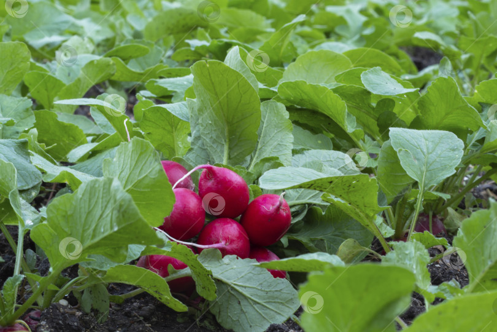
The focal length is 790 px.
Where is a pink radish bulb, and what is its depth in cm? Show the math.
Pixel: (163, 272)
Edges: (142, 256), (194, 288)
Size in pixels = sqrt((194 - 142)^2 + (288 - 256)^2) = 61 px
Actual size ≈ 3.3 cm
Depth = focal length * actual size / size in pixels = 790 * 3.3 / 61 = 42.7 cm
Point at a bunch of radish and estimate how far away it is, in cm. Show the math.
Pixel: (223, 228)
Edges: (159, 227), (291, 216)
Size in pixels = sqrt((291 - 159)^2 + (227 - 216)^2) = 132 px
Actual size ≈ 7.1 cm
Depth = focal length * actual size / size in pixels = 790 * 7.1 / 132 = 42.5 cm
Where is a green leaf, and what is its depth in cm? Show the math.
Pixel: (92, 225)
Edges: (32, 237), (138, 214)
Size in pixels = sqrt((138 - 32)^2 + (237 - 214)^2) = 108 px
Actual size ≈ 5.1 cm
Depth = focal length * actual size / size in pixels = 790 * 5.1 / 108 = 37.3 cm
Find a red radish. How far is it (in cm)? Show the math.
Pixel: (221, 191)
Edges: (193, 168), (244, 209)
Size in pixels = sqrt((244 - 193)^2 + (209 - 168)^2) = 65 px
Actual size ≈ 3.5 cm
Depth = focal length * actual size / size in pixels = 790 * 3.5 / 65 = 42.5 cm
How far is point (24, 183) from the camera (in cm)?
44.0
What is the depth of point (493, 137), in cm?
46.9
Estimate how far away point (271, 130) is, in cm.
48.5
